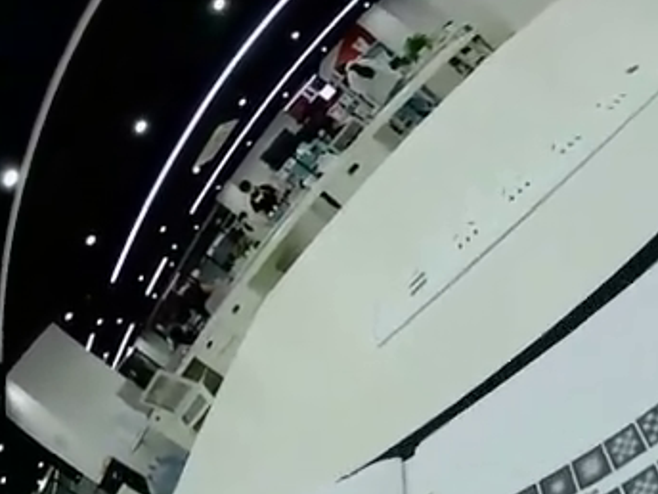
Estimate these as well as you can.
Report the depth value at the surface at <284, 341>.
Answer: around 51.0 cm
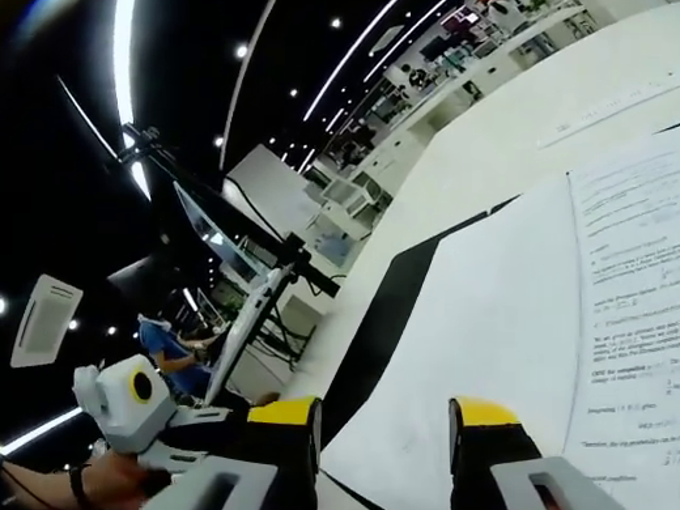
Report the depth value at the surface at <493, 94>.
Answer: around 67.4 cm
